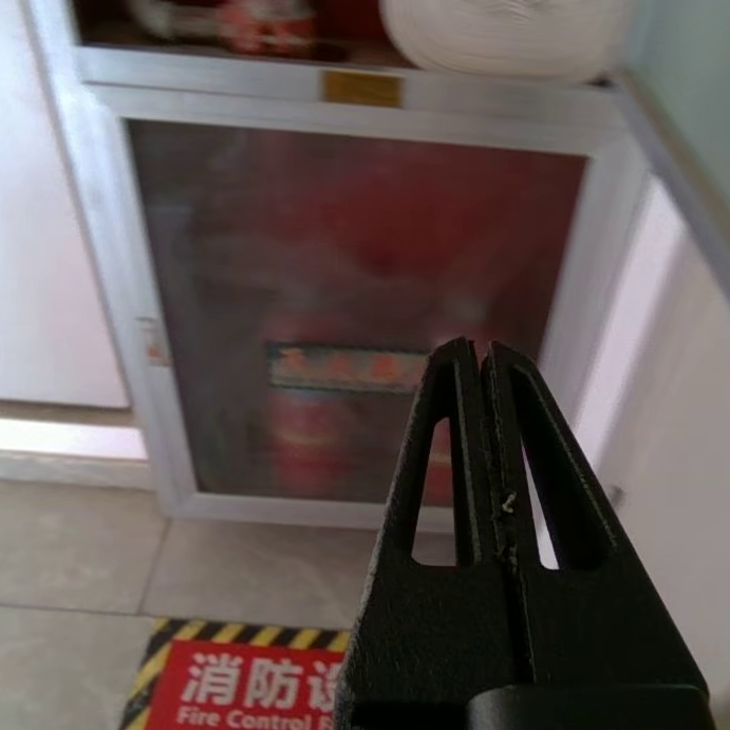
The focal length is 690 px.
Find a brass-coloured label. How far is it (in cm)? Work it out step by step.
Pixel: (355, 88)
Opposite edges: (321, 85), (401, 92)
Apparent span = √((401 - 321)² + (92 - 85)²) = 80 px
Actual span ≈ 9.0 cm
Distance from the camera = focal length × actual span / apparent span = 690 × 9.0 / 80 = 77.6 cm
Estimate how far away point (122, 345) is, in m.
1.017
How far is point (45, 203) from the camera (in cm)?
110.4
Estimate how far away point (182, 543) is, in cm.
140.4
